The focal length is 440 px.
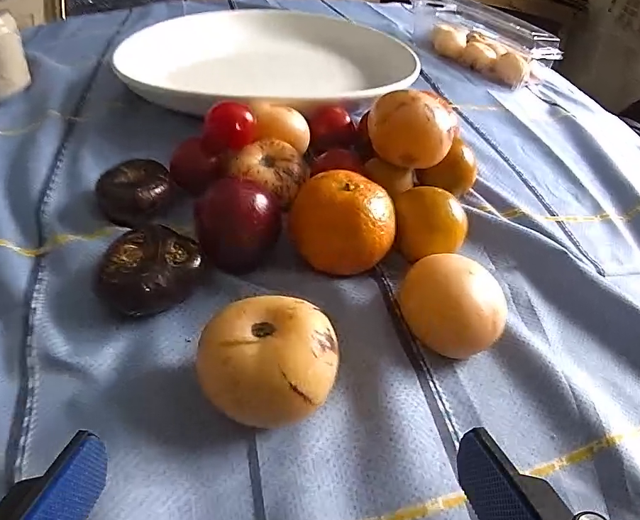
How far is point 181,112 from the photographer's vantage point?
275 millimetres

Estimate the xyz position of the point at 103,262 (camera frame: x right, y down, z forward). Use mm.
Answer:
(-89, -1, 164)

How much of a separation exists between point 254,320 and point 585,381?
151 millimetres

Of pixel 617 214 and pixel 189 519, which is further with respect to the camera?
pixel 617 214

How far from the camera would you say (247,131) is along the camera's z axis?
212mm

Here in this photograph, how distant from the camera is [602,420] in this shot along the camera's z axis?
152 mm

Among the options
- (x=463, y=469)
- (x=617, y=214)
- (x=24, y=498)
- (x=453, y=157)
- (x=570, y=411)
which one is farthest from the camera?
(x=617, y=214)

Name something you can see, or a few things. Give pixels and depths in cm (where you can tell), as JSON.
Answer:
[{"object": "table", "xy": [602, 267]}, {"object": "white plate", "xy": [155, 58], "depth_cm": 34.3}, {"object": "fruits", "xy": [339, 221], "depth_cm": 17.5}]

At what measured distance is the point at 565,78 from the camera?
5.022ft

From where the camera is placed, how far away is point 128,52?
32.0 centimetres

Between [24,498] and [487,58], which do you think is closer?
[24,498]

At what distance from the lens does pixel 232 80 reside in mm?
335

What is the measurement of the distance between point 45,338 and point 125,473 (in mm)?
70

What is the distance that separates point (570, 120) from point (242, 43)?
13.96 inches

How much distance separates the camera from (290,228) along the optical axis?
19.0 centimetres

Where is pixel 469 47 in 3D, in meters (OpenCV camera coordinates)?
(0.181, -0.257, 0.455)

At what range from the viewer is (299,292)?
0.184 metres

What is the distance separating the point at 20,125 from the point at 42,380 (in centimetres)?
25.8
